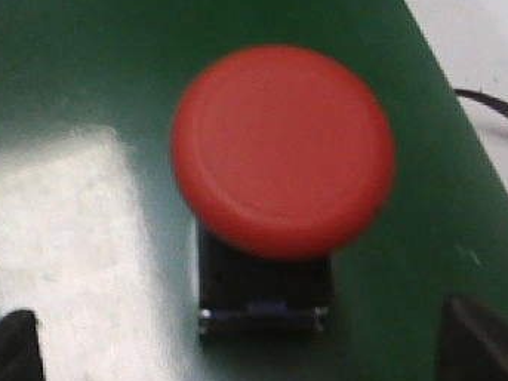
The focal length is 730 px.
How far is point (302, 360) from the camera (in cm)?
17.8
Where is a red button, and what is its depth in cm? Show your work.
Location: (280, 138)
Edge pixels: (172, 152), (393, 152)
Size in the image = 393 − 172 = 221 px
Real size ≈ 3.7 cm
Depth = focal length × real size / size in the image = 730 × 3.7 / 221 = 12.2 cm
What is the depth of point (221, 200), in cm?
11.7
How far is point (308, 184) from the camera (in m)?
0.118
